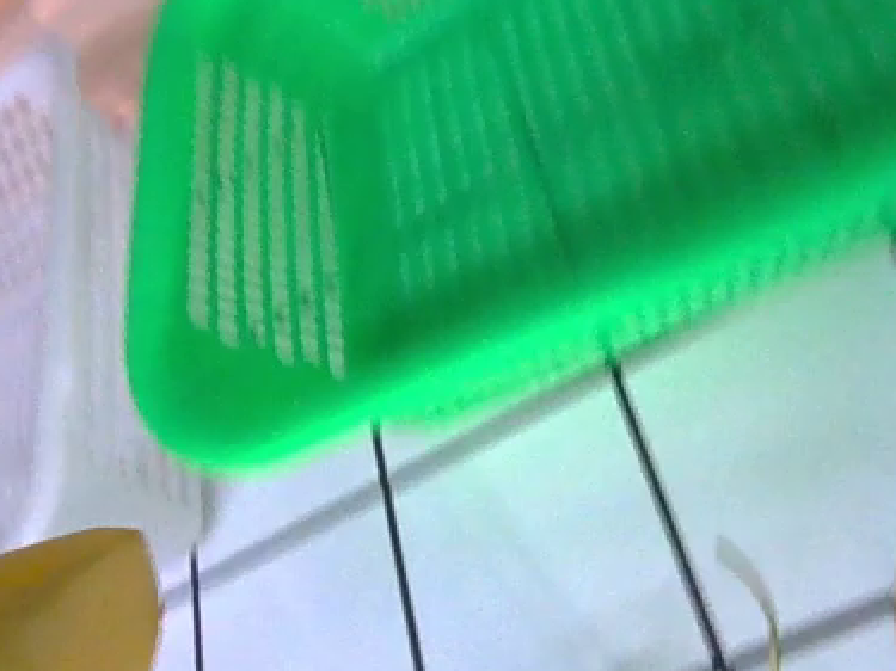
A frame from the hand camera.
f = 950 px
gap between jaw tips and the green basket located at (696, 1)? 30.8 cm
